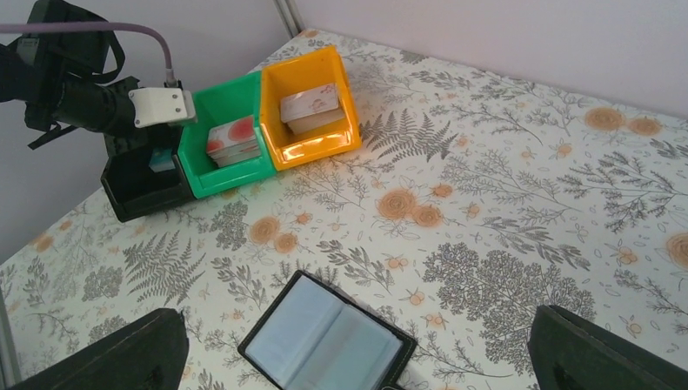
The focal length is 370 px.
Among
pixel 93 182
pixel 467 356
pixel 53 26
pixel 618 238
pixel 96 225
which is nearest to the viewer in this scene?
pixel 467 356

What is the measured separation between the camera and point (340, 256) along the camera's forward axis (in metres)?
0.42

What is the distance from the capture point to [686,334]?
0.28 m

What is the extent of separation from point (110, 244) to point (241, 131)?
255 mm

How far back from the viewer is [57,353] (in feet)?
1.51

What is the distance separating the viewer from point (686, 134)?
15.19 inches

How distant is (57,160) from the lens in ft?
2.09

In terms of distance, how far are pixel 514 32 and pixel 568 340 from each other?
49.6cm

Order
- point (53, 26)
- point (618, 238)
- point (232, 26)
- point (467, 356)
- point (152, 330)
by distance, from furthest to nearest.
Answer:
point (232, 26), point (53, 26), point (618, 238), point (467, 356), point (152, 330)

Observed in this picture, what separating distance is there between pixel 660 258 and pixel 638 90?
20.7 cm

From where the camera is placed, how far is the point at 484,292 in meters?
0.35

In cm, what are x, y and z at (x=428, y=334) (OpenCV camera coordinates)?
(7.8, 12.9, 34.3)

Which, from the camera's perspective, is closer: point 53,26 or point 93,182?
point 53,26

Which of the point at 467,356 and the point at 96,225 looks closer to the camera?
the point at 467,356

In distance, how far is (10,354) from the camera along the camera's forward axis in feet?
1.58

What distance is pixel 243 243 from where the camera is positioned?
480mm

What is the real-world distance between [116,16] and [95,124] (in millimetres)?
277

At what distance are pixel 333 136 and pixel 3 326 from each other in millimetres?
521

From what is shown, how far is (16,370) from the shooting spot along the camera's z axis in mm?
464

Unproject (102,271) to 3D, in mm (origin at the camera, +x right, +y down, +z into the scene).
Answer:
(-338, 107, 527)

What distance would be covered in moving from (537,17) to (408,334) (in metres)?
0.40

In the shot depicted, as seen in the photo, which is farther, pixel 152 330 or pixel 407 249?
pixel 407 249

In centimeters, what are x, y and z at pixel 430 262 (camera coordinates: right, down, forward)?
(9.0, 7.0, 38.7)
